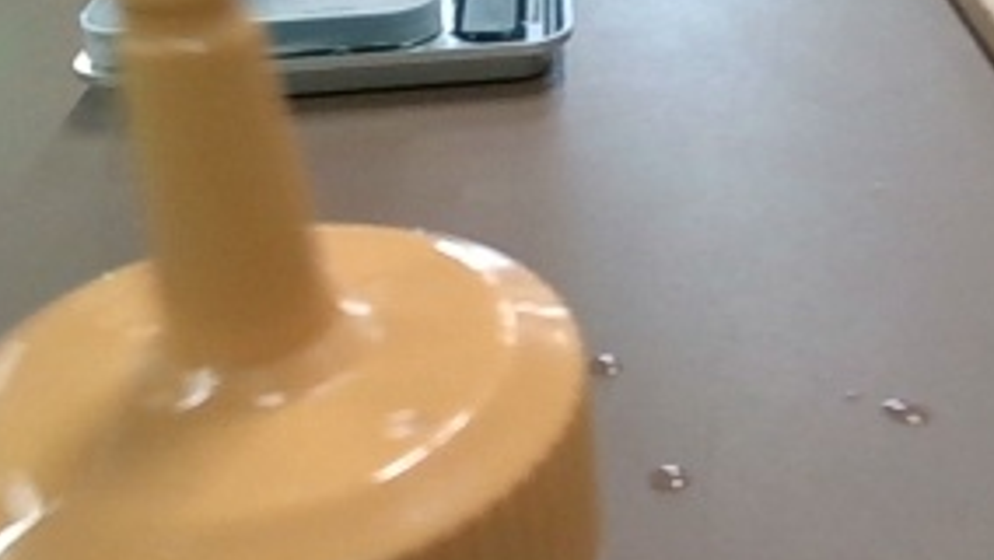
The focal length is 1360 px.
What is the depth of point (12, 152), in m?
0.526
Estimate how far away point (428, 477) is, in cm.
8.4
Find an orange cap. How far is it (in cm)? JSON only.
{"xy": [260, 512], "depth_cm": 8.1}
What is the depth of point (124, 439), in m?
0.086
